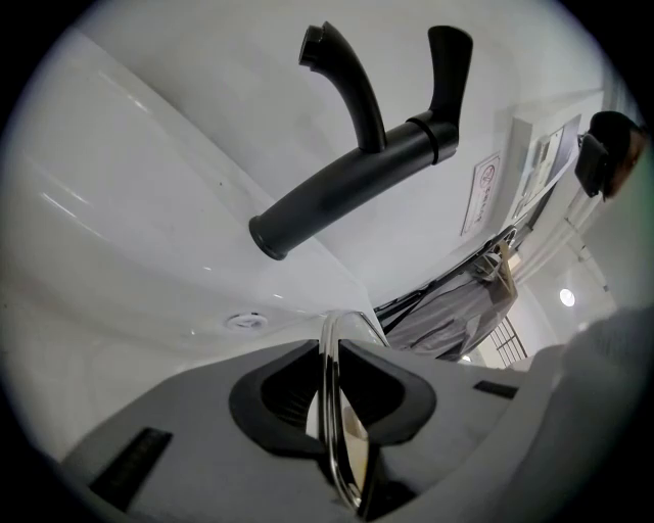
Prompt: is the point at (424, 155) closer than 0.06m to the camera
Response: No.

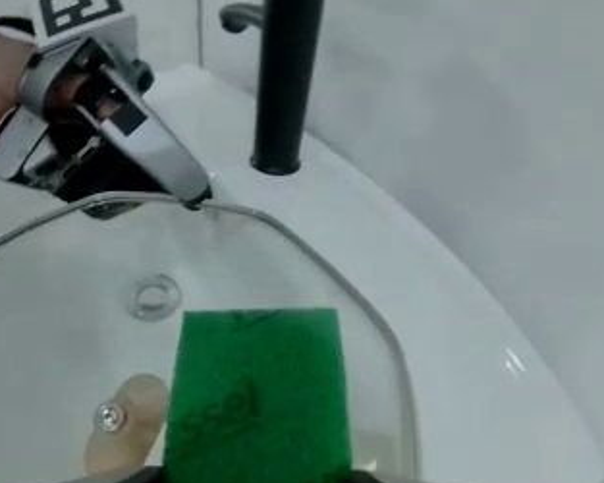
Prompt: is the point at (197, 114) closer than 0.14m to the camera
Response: No.

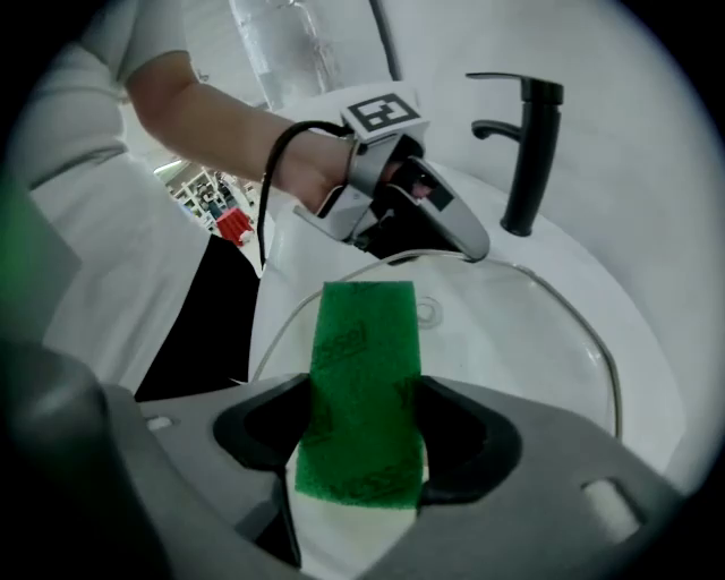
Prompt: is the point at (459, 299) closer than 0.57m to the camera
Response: Yes.

